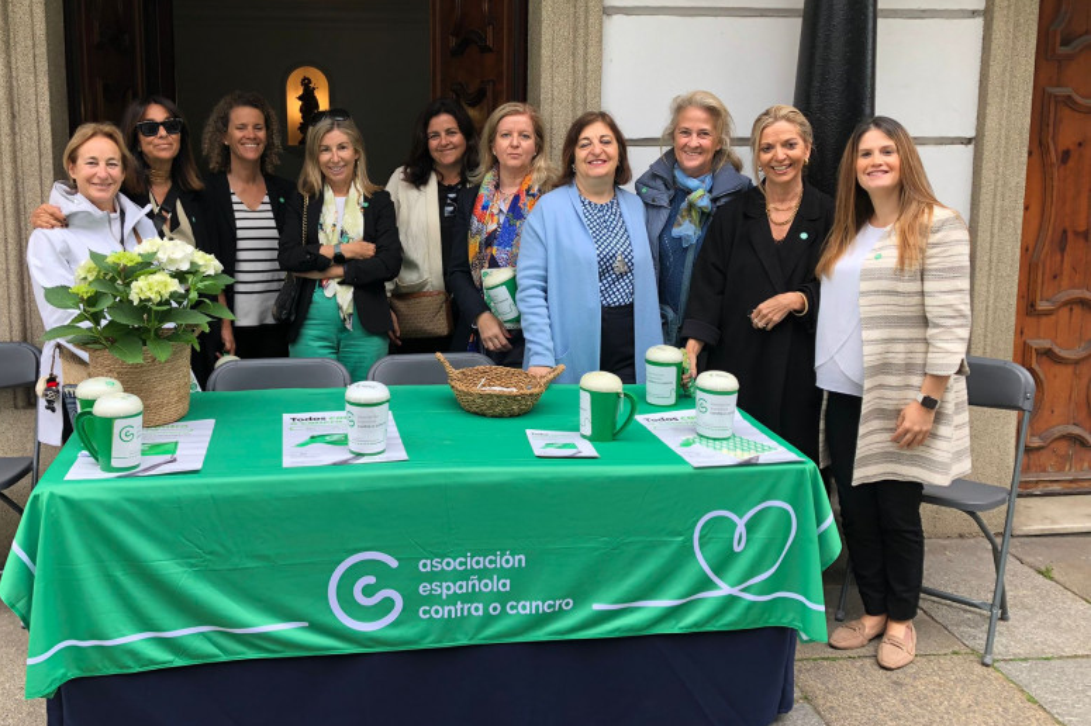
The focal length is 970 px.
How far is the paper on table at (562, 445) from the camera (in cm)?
253.7
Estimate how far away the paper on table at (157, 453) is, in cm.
250.4
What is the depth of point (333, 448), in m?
2.58
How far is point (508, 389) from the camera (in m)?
2.81
